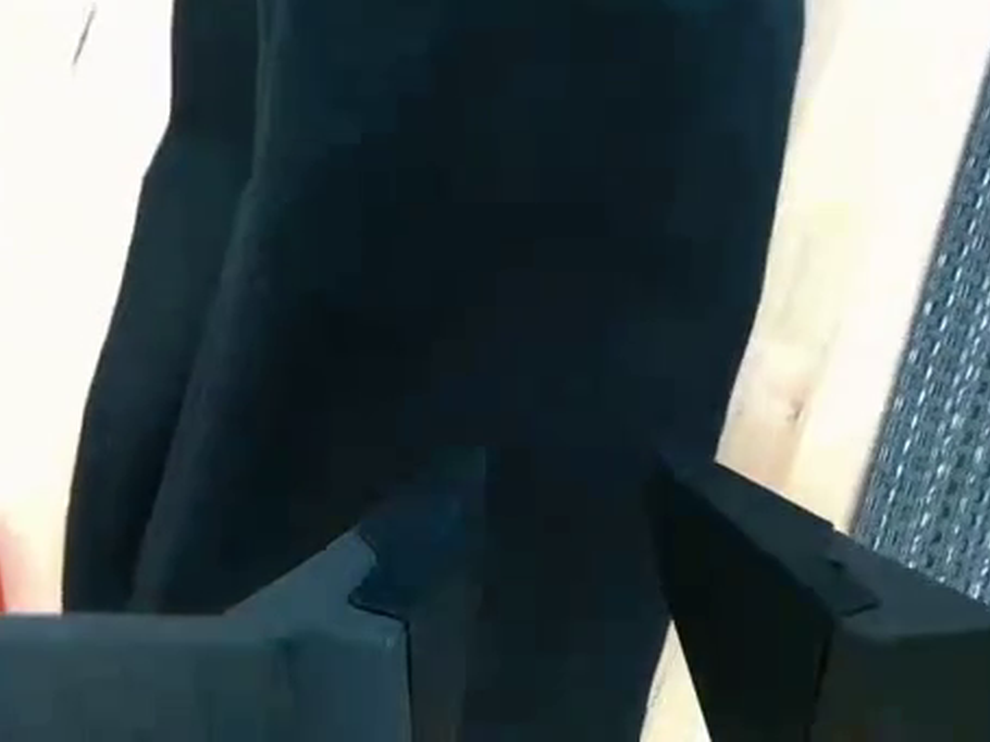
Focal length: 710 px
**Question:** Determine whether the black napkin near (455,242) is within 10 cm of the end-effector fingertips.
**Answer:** Yes

